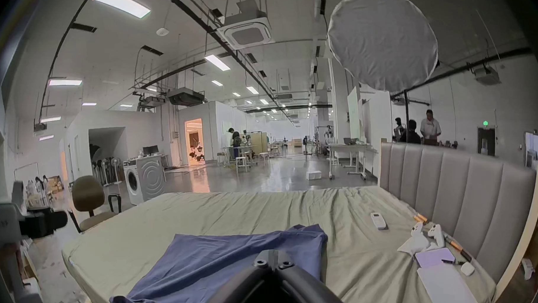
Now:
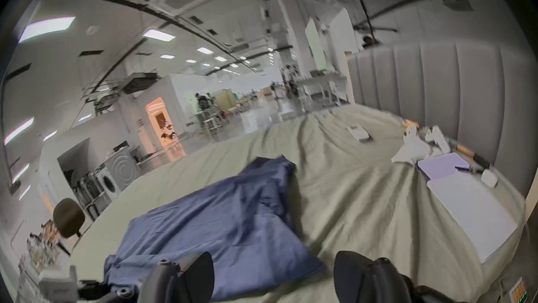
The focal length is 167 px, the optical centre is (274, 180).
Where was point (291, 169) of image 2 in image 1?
[324, 239]
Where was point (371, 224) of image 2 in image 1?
[374, 291]
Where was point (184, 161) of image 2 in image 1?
[223, 199]
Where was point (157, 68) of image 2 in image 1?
[206, 91]
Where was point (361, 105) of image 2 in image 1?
[385, 191]
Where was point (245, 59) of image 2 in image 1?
[285, 108]
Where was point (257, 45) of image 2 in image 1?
[299, 97]
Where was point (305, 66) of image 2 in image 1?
[339, 130]
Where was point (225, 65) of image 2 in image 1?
[266, 108]
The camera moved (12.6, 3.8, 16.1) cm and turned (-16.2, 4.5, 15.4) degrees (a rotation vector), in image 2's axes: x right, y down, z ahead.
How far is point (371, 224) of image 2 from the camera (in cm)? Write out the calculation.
In image 1: (374, 291)
Lens distortion: too large to triangulate
Estimated depth ≈ 24.7 cm
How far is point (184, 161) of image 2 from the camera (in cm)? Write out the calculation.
In image 1: (223, 199)
Lens distortion: too large to triangulate
Estimated depth ≈ 97.6 cm
